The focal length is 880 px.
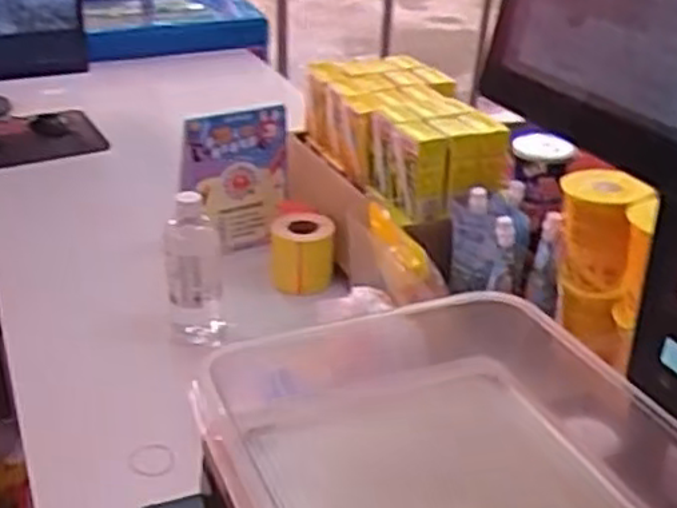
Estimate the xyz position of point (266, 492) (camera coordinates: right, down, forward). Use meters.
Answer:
(-0.050, 0.164, 0.601)

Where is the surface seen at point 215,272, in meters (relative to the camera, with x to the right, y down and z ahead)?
(-0.141, 0.021, 0.998)

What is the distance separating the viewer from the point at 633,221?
2.747ft

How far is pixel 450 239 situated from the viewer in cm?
106.7

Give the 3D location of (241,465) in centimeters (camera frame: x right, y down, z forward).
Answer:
(-6.9, 14.9, 61.5)

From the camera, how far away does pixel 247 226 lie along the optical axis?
3.993 feet

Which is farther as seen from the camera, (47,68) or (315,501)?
(47,68)

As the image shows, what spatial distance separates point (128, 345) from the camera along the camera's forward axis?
109.8 centimetres

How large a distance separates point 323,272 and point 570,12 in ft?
2.020

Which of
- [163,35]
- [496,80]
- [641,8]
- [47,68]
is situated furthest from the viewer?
[163,35]

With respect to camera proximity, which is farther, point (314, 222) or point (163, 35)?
point (163, 35)

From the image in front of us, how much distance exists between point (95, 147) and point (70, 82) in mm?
291

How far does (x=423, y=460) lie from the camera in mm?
629

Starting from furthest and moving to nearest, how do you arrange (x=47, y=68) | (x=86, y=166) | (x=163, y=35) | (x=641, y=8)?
(x=163, y=35), (x=47, y=68), (x=86, y=166), (x=641, y=8)

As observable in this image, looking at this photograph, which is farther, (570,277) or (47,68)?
(47,68)

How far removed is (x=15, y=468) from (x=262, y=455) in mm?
1109

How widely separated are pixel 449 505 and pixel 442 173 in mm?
538

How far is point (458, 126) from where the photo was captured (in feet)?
3.626

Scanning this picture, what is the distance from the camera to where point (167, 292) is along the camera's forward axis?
1024 millimetres

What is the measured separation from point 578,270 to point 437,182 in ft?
0.763

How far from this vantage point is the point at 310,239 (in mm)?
1084

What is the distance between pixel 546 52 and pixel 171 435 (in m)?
0.606

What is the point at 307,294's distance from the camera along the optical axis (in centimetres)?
110.0
